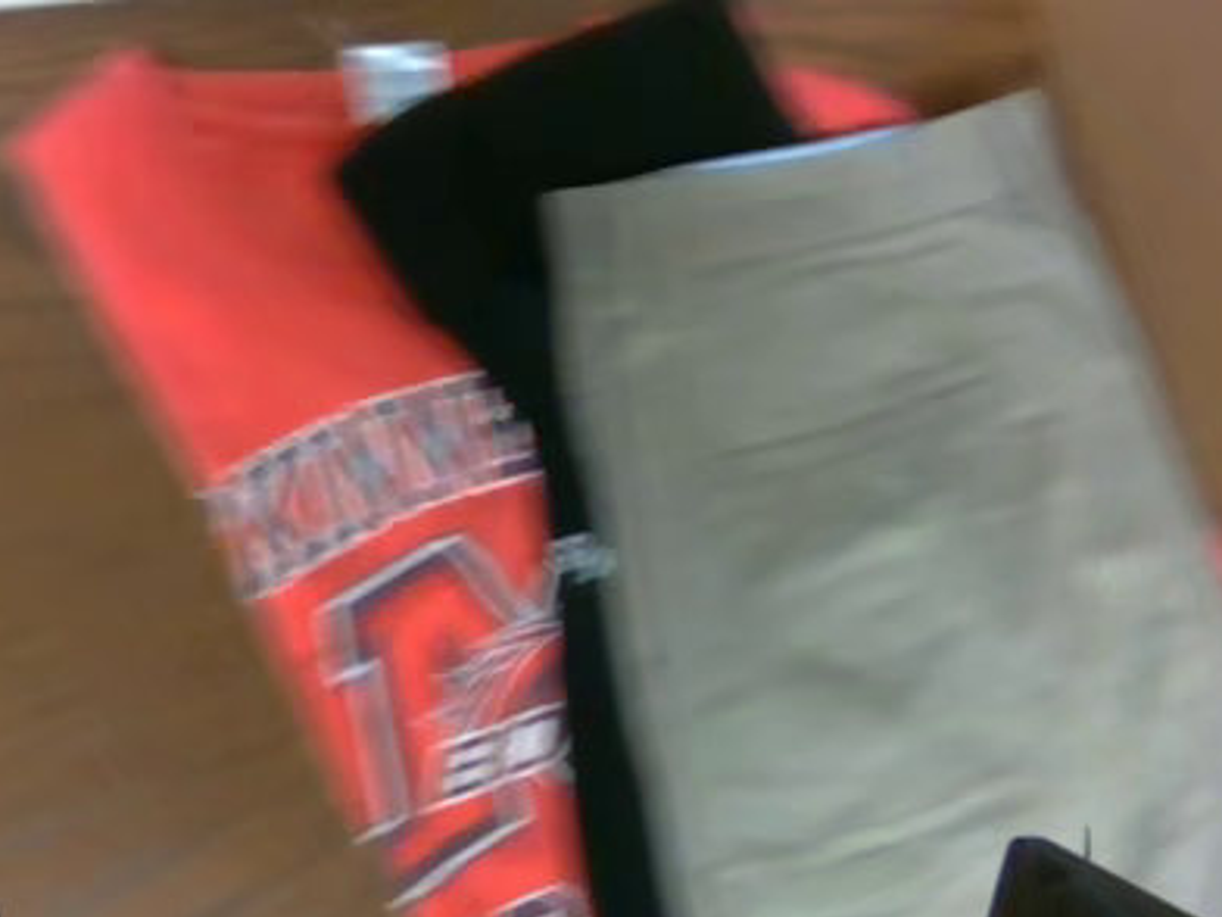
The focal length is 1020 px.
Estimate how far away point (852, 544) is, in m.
0.359
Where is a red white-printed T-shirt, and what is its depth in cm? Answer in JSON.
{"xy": [350, 447], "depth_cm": 35.3}
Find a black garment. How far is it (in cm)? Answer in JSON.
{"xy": [640, 98], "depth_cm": 37.6}
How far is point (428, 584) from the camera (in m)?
0.351
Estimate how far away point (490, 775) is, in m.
0.345
